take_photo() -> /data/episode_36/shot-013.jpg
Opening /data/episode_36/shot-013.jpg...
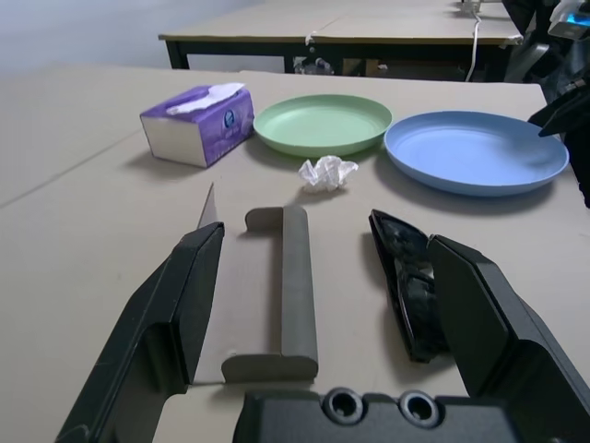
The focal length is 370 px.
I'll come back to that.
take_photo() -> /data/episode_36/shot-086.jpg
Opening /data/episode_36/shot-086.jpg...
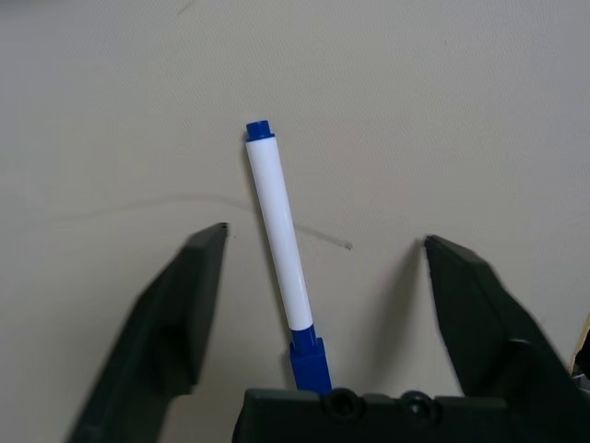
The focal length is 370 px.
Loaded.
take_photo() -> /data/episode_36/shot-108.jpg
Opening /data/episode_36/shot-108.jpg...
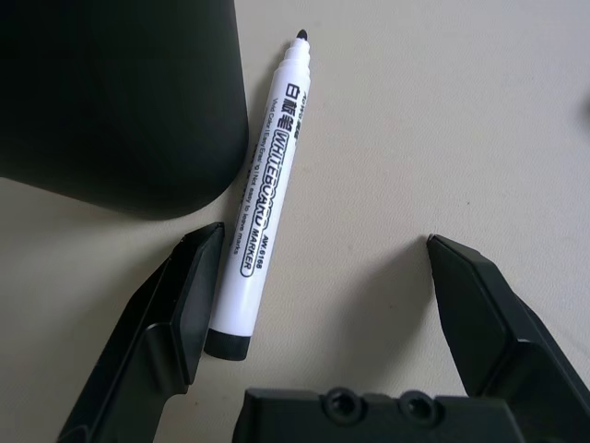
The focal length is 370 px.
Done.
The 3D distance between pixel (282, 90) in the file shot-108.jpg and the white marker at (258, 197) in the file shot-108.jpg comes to 0.041 m.
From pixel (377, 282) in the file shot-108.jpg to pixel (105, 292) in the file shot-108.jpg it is 0.096 m.
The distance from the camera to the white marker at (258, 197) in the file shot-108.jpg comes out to 0.127 m.
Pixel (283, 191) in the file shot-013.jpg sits 0.399 m from the camera.
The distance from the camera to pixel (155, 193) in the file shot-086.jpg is 0.135 m.
